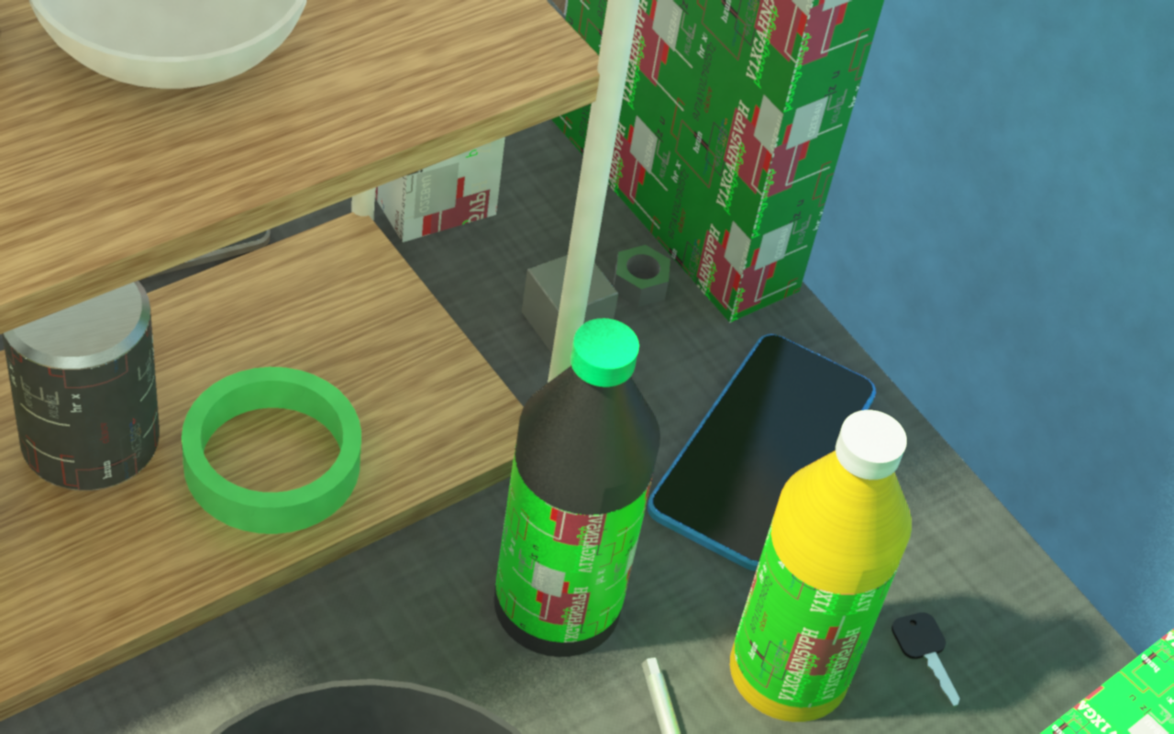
how far away is the phone at (757, 447) from the camera in this shot
Answer in metres. Answer: 1.168 m
Where along the depth axis is the nut at (644, 265), counting from the camera? Answer in metres. Answer: 1.251 m
dist the bottle at (824, 573) to the point at (440, 450)? Answer in metres. Answer: 0.262 m
What's the additional depth of the point at (844, 162) compared with the point at (156, 195)? Answer in metres. Answer: 0.757 m
is the camera less than 0.43 m away from the bottle at (824, 573)
Write 1 for yes and 0 for no. Answer: 0
What's the distance between the nut at (644, 265) and the phone at (757, 447)? Answer in metres. Answer: 0.150 m
is the point at (440, 450) behind the point at (569, 518) depth-wise
Write 1 for yes and 0 for no. Answer: 1
camera to the point at (793, 163) distance pls
Answer in metres. Answer: 1.148 m
